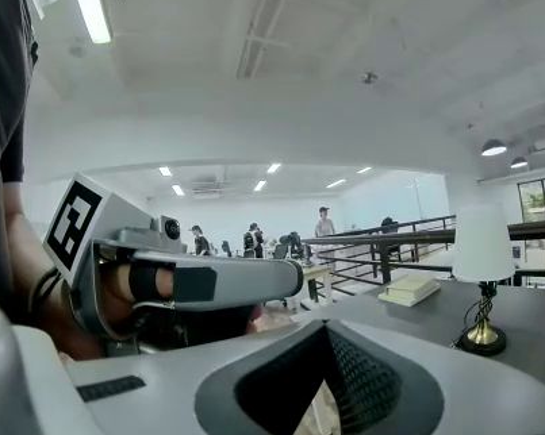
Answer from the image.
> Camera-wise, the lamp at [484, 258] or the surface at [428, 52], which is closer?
The lamp at [484, 258] is the nearer one.
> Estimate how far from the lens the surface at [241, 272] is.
10.9 centimetres from the camera.
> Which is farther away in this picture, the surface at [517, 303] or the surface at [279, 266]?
The surface at [517, 303], it's more distant.
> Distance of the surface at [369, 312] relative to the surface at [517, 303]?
Estimated: 60.3 centimetres.
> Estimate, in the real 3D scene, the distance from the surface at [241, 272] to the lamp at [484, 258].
The distance is about 51.4 centimetres.
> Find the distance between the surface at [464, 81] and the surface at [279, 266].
Close to 498.3 centimetres.
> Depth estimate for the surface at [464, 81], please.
238.6 centimetres from the camera.
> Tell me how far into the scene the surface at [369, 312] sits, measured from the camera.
It's 71.8 centimetres away.
